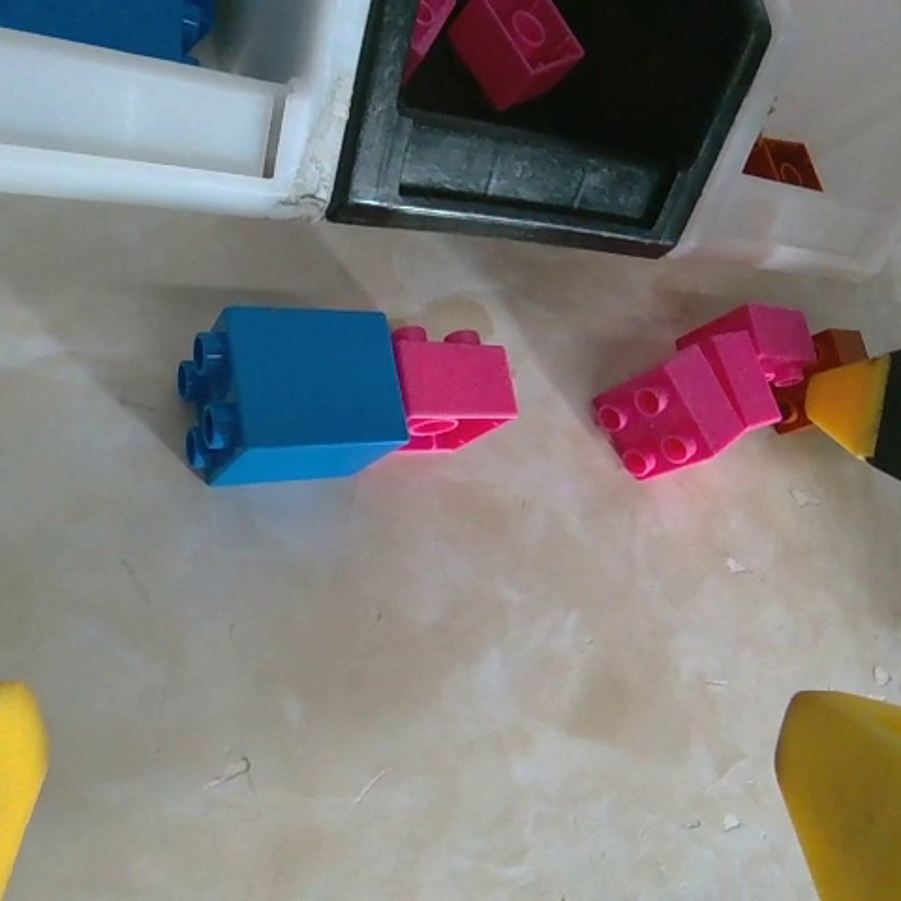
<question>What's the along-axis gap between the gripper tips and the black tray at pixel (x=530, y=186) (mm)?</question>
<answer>143 mm</answer>
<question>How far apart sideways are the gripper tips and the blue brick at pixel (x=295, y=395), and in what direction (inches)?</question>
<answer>left 0.9 in</answer>
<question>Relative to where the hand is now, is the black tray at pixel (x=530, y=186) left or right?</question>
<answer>right</answer>
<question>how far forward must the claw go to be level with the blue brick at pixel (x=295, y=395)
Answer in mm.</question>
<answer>75 mm</answer>
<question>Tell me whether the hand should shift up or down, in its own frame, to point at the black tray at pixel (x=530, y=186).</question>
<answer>up</answer>
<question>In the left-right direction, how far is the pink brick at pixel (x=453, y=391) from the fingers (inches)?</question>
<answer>right 0.4 in</answer>
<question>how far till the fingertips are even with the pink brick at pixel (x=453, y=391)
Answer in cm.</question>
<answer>9.5 cm</answer>
